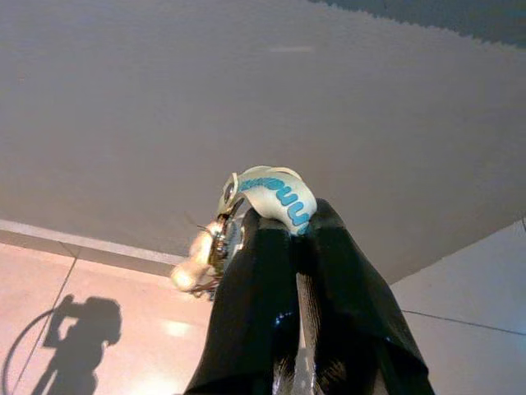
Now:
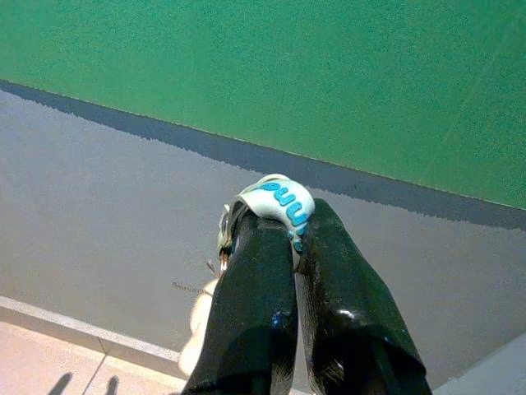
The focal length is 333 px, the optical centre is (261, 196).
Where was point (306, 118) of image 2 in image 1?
out of view
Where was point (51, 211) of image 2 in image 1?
out of view
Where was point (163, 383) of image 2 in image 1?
[142, 280]
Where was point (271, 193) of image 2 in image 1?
moved
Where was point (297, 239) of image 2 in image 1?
moved
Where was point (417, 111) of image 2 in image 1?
out of view
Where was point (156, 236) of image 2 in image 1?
[100, 112]
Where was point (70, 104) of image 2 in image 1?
out of view
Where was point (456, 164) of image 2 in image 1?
out of view
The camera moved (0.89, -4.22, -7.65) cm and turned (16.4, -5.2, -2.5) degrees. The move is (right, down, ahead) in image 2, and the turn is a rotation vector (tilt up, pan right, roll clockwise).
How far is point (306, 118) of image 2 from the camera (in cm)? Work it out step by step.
In image 1: out of view, so can't triangulate
Depth: about 24.5 cm
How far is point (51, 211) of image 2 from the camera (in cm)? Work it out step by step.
In image 1: out of view, so can't triangulate
Depth: about 44.7 cm
